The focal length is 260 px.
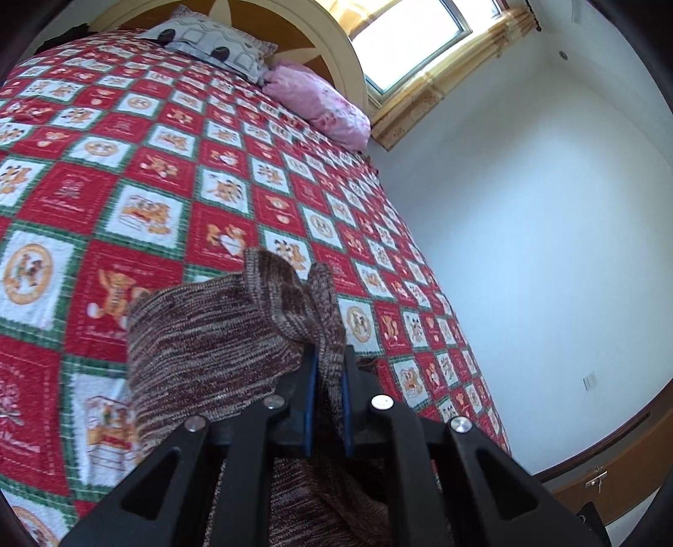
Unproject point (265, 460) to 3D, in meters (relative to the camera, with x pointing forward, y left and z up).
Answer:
(0.053, 0.016, -0.044)

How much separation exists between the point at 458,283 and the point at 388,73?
1456 millimetres

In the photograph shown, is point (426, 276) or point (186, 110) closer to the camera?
point (186, 110)

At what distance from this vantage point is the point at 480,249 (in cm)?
143.2

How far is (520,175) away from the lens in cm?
126.4

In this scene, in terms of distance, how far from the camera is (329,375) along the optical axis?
107 mm

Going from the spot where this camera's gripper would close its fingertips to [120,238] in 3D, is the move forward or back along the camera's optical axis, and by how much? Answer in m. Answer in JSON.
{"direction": "forward", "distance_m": 0.031}

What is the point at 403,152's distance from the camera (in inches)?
67.79

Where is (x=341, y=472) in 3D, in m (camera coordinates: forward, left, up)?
(0.089, -0.006, -0.080)

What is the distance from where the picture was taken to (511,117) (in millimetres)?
1285

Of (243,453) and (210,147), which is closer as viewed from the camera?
(243,453)

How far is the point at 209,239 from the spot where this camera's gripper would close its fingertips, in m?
0.183

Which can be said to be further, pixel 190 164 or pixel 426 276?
pixel 426 276

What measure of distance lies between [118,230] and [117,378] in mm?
125

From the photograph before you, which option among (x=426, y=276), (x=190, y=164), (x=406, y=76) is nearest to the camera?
(x=190, y=164)

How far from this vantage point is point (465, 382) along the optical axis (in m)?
0.515

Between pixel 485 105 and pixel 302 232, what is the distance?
2171 mm

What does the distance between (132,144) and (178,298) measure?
269mm

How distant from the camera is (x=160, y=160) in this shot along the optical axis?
0.243 metres

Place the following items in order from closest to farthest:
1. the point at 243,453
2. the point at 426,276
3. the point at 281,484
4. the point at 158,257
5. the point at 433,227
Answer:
the point at 243,453 < the point at 281,484 < the point at 158,257 < the point at 426,276 < the point at 433,227

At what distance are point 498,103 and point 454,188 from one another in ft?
3.142

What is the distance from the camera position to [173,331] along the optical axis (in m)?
0.119

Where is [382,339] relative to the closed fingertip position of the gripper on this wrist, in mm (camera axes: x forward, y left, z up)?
(237, -79, -44)

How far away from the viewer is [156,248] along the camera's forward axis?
18.6cm

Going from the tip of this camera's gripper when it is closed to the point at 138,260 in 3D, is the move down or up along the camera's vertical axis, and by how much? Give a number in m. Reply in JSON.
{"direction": "up", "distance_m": 0.056}

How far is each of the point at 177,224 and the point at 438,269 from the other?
1671mm

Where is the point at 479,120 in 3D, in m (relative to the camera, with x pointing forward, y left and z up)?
(1.505, -1.236, 1.362)
